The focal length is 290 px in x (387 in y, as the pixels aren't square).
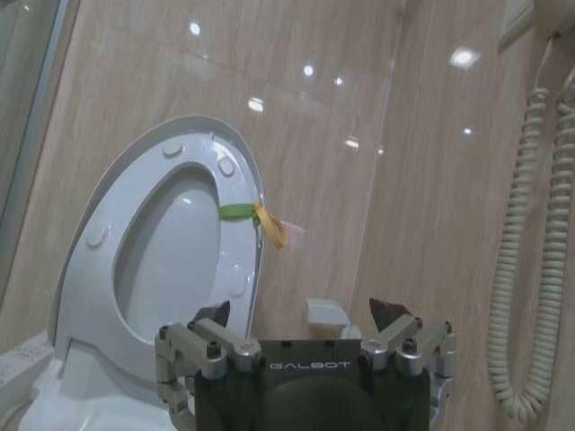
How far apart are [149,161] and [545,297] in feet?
2.303

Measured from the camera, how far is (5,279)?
0.905 meters

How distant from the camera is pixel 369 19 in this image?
102.2 cm

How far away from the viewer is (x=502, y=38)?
0.465 m

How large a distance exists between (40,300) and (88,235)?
52.2 centimetres

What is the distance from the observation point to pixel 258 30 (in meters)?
0.979

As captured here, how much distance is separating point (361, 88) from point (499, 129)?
619mm

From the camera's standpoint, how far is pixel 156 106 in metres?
0.959

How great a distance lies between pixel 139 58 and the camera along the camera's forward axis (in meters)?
0.955

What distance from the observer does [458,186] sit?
508 mm

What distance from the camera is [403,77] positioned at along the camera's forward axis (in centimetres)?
89.6

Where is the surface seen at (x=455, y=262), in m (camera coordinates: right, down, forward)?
(0.269, 0.053, 0.473)

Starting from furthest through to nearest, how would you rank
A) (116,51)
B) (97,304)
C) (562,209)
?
(116,51) > (97,304) > (562,209)

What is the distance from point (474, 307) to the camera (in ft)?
1.340

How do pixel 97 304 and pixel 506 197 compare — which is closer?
pixel 506 197

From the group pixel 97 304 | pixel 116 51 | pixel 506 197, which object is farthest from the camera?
pixel 116 51

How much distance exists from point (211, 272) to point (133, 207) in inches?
7.62

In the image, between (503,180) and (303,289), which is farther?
(303,289)

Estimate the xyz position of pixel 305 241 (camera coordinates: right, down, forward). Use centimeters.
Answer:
(5.2, 5.3, 97.4)

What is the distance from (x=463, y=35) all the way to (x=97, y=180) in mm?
1062

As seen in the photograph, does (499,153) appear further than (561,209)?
Yes

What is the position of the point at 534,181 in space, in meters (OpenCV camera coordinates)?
(0.282, -0.033, 0.334)

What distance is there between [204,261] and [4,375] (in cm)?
38.6
